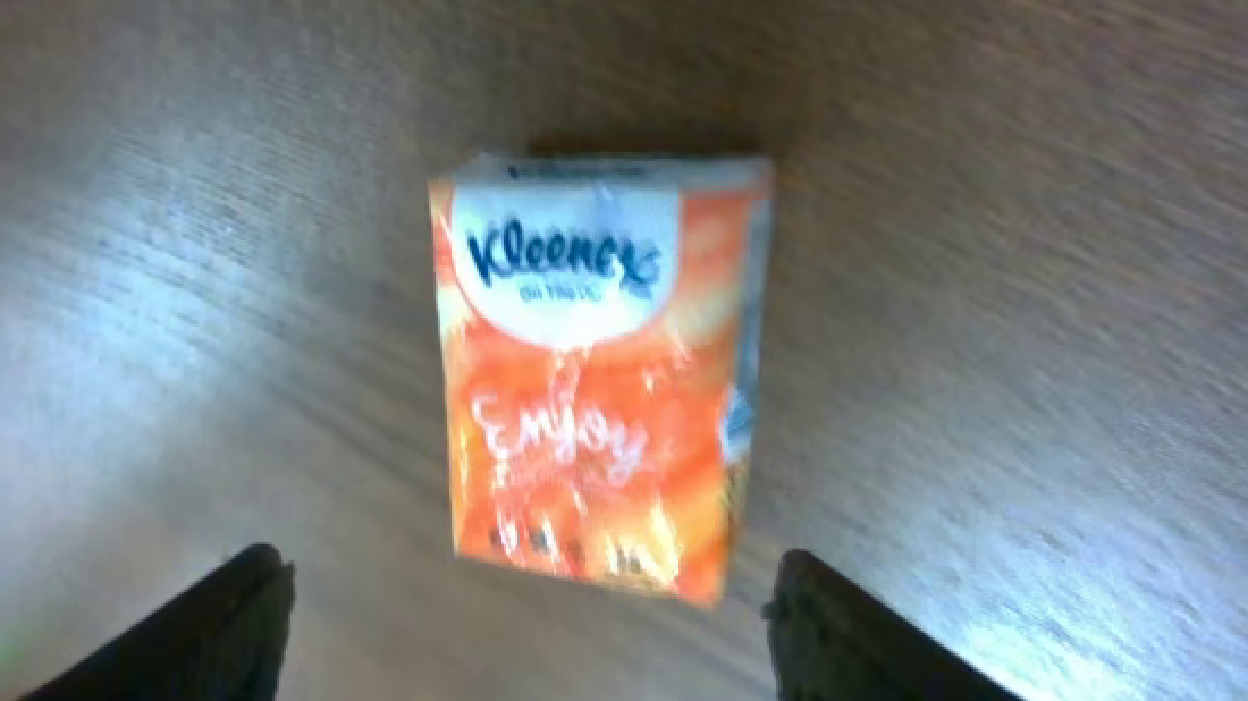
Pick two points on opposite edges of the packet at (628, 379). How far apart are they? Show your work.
Physical size ≈ 5.2 cm
Opposite edges: (445, 377), (753, 382)
Size in the image = √((753 − 445)² + (382 − 377)²) = 308 px
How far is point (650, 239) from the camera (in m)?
0.11
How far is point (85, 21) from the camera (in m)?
0.17
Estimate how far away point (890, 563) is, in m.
0.14
